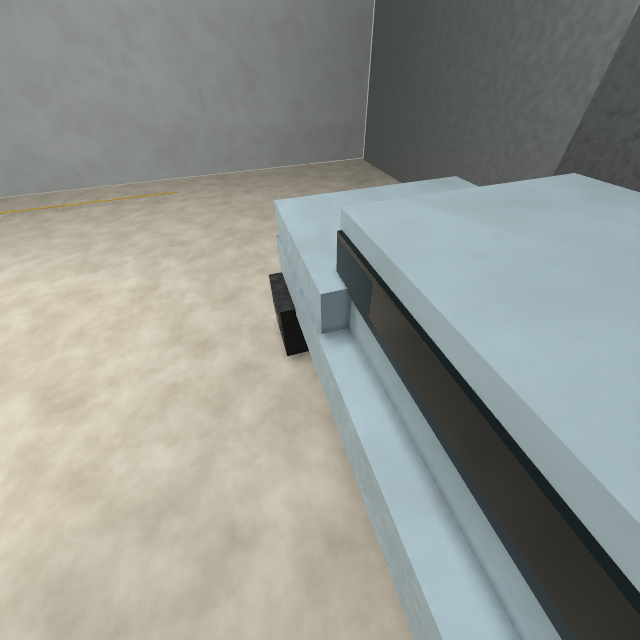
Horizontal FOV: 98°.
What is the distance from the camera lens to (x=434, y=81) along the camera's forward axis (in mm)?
3563

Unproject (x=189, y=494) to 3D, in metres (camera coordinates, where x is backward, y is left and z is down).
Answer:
(-1.394, 0.654, 0.875)

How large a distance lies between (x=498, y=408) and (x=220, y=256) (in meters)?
3.088

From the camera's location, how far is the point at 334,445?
1.554 m

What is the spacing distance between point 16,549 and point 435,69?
5530 mm

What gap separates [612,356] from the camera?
0.492 metres

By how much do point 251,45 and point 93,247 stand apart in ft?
13.036

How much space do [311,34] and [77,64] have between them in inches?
138.51

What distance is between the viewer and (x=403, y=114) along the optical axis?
4296 mm

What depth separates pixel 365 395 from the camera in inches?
38.93

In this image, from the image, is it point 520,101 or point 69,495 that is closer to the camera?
point 69,495

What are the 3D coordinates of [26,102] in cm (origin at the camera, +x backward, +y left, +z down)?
(-409.3, 431.9, -320.1)

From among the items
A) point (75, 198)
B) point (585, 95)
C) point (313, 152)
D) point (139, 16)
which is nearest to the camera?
point (585, 95)

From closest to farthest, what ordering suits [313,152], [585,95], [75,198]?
[585,95], [75,198], [313,152]

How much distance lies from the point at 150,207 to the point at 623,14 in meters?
5.166

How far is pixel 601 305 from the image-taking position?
1.938 ft

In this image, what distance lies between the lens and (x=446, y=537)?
2.273 feet

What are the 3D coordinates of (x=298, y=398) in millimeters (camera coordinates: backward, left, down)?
(-1774, 137, 501)

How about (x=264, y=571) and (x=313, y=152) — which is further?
(x=313, y=152)

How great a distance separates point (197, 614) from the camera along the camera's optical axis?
109.1 cm

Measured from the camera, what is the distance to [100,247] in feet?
10.866

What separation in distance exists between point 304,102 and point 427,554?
6.329m

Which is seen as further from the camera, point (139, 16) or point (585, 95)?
point (139, 16)
